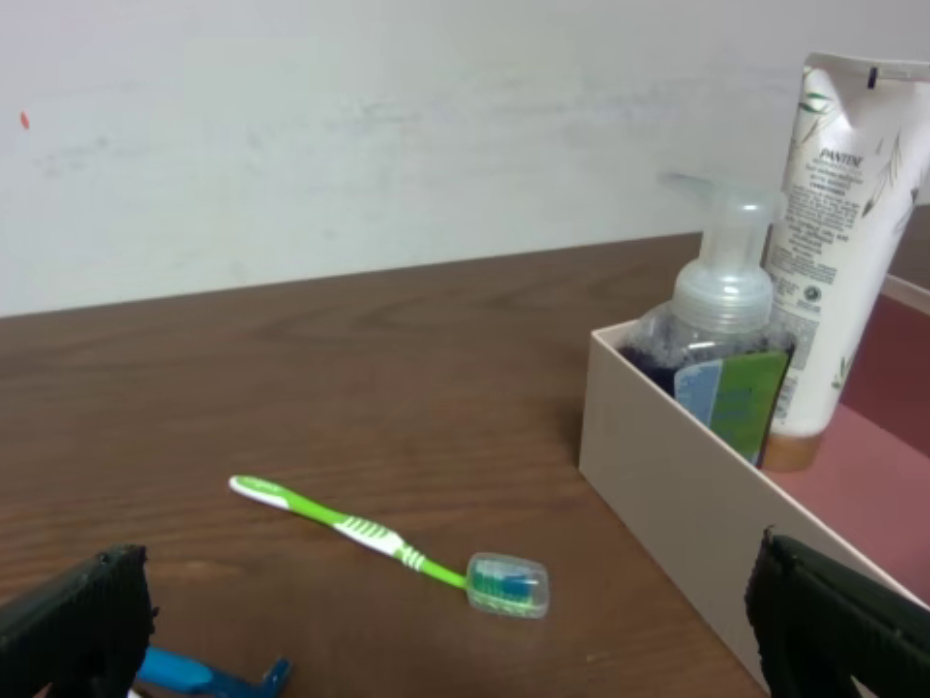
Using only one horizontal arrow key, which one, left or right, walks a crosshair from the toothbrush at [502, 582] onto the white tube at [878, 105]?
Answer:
right
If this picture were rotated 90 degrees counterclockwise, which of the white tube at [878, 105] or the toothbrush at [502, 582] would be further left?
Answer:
the white tube
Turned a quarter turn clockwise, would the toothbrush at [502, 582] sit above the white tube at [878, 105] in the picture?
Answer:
yes
